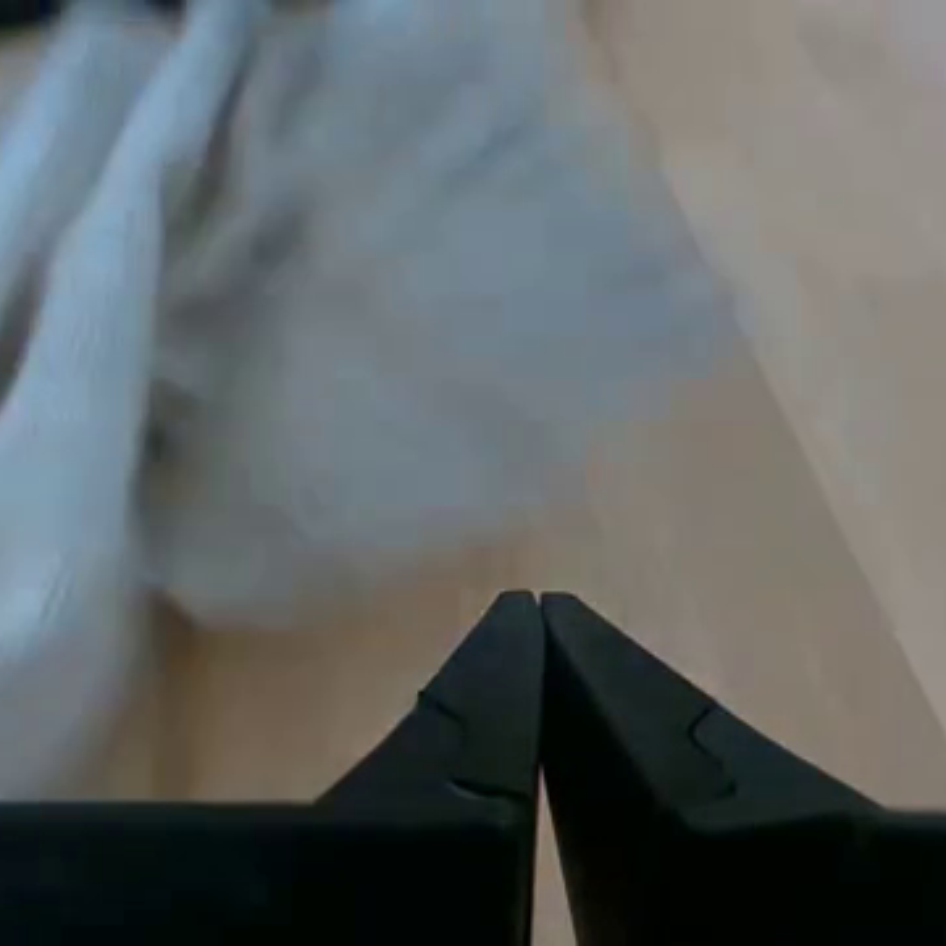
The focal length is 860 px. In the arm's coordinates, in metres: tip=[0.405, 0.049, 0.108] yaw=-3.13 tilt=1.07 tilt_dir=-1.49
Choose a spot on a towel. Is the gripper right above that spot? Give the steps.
Towel: at (277, 342)
Going straight down, the gripper lands at: (569, 875)
Gap right in the picture ~ -0.092 m
Gap up in the picture ~ 0.180 m
Picture right, in the arm's axes = (cos(yaw), sin(yaw)) = (cos(-3.13), sin(-3.13)) = (-1.000, -0.012)
Picture up, in the arm's axes = (-sin(yaw), cos(yaw)) = (0.012, -1.000)
Move = gap right * picture right + gap up * picture up = -0.092 * (-1.000, -0.012) + 0.180 * (0.012, -1.000) = (0.094, -0.179) m
Goal = tip + move = (0.405, 0.049) + (0.094, -0.179) = (0.499, -0.130) m
Distance to move = sqrt(0.094**2 + (-0.179)**2) = 0.202 m
Lined up (within 0.02 m)? 0.202 >= 0.02, so no
